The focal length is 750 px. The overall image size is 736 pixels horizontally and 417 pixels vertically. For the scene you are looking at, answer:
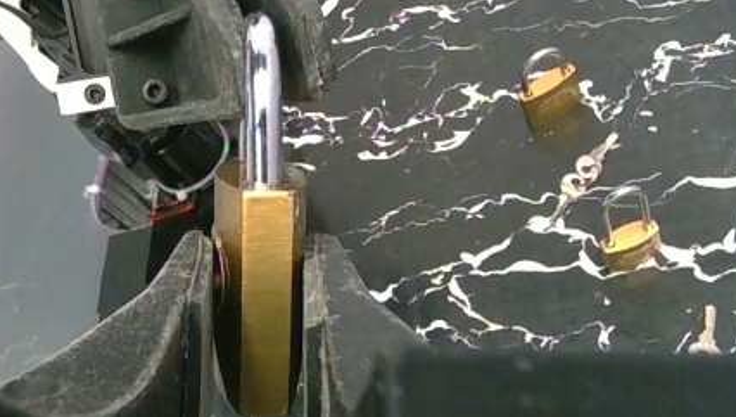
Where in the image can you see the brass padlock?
(260, 237)

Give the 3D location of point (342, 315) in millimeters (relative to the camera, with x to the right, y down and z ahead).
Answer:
(-3, 14, 97)

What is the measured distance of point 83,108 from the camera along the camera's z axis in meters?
0.201

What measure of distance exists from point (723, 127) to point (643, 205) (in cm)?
6.5

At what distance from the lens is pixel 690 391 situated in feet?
0.115

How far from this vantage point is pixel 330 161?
0.528 metres

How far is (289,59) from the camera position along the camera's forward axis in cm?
13.8

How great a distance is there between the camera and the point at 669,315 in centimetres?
40.2

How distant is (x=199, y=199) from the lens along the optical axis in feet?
1.786

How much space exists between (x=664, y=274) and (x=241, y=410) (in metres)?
0.335

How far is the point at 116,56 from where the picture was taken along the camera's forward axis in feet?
0.623

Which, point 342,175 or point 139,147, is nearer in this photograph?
point 139,147

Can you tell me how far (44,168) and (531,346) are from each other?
45.1cm

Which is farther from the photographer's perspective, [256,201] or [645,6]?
[645,6]

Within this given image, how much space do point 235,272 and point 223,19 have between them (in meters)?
0.048

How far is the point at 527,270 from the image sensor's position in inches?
17.30

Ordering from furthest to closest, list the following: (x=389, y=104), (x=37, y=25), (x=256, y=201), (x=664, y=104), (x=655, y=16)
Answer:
1. (x=389, y=104)
2. (x=655, y=16)
3. (x=664, y=104)
4. (x=37, y=25)
5. (x=256, y=201)

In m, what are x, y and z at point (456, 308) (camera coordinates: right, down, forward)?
(0.050, 0.057, 0.444)
